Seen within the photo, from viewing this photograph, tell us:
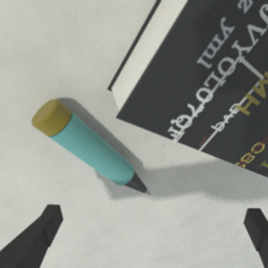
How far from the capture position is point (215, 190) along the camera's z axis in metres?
0.219

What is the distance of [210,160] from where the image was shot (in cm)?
18.6

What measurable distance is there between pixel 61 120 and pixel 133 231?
16.4 centimetres

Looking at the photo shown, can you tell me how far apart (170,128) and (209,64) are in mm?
37

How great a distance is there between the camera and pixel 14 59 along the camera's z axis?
0.105m

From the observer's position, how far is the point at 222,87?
0.334 ft

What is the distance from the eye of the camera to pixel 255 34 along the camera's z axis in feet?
0.292

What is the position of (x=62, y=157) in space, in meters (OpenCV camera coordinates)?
(-0.048, 0.016, 0.146)

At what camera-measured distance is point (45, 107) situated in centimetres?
11.5

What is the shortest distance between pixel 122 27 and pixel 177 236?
245 mm

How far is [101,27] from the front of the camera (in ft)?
0.342

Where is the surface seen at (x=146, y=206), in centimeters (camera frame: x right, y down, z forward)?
(1.2, 7.0, 20.4)

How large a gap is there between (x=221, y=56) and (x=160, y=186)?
0.426 feet

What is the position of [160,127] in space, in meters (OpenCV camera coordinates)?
(0.014, -0.003, 0.108)

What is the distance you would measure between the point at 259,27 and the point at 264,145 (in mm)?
83

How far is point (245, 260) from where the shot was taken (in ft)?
1.310

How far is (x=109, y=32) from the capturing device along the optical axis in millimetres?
106
